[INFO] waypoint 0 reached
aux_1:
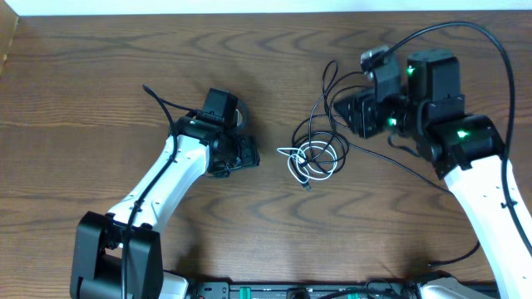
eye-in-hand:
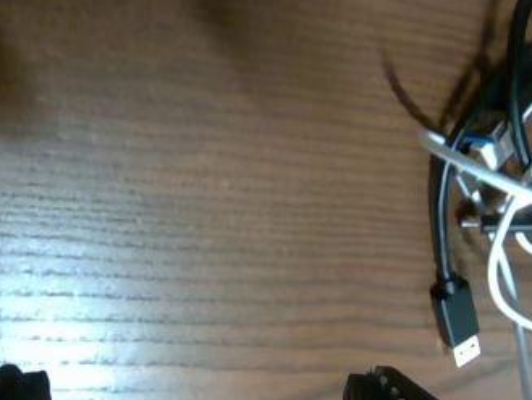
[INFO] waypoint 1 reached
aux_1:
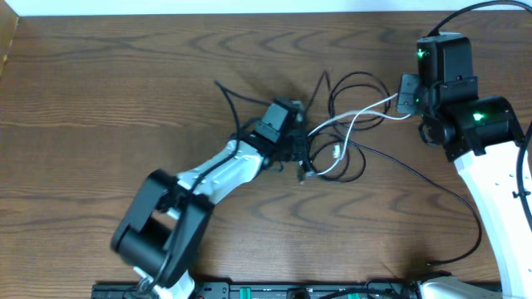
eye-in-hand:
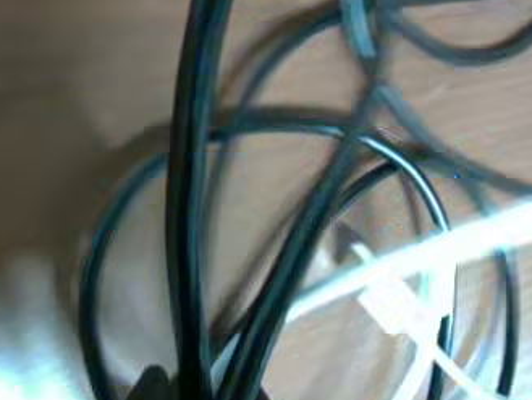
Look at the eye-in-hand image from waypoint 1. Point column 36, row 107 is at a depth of 0.115 meters.
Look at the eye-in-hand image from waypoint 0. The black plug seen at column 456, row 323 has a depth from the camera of 0.222 meters.
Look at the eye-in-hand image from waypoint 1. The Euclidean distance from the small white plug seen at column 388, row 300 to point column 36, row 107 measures 0.128 meters.
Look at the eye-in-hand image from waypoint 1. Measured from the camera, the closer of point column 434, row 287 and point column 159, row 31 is point column 159, row 31.
